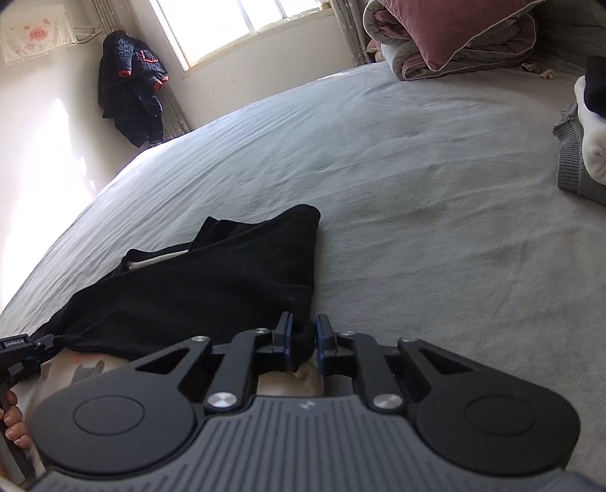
**Question:** Where along the depth axis is the dark jacket @ (130, 87), counting from the camera, in m? Leave out the unit.
**Answer:** 1.691

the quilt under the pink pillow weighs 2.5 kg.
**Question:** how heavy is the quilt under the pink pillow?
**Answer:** 2.5 kg

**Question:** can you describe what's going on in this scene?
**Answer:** a black garment is folded on a bed with a plain greyish sheet, with a gripper in front of it and part of another held by a hand at the left. there's a pink pillow on a folded quilt at the back and a stack of clothes on the right. dark clothes hang on the wall near a bright window.

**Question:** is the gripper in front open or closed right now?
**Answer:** it's nearly closed, with just a narrow gap between the fingertips.

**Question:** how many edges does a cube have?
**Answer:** a cube has 12 edges.

